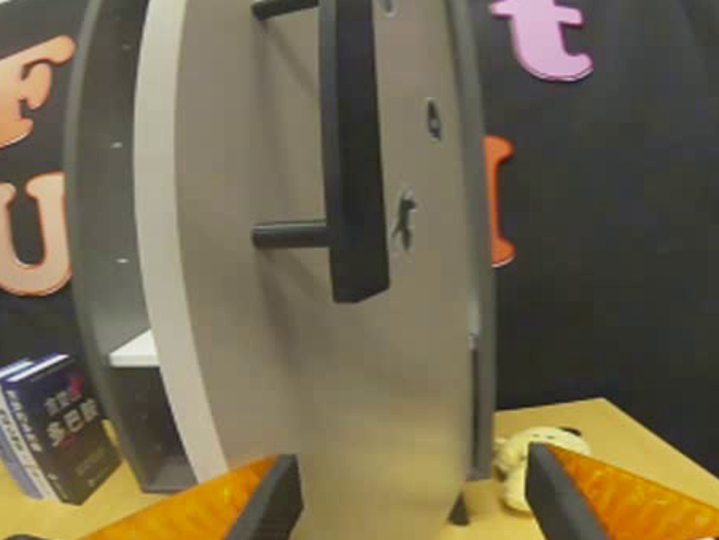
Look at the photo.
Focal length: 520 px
[INFO] the spot at x=19, y=258 depth estimate: 920 millimeters.
[INFO] the spot at x=680, y=18 depth estimate: 869 millimeters.
[INFO] the spot at x=691, y=67 depth value: 875 millimeters.
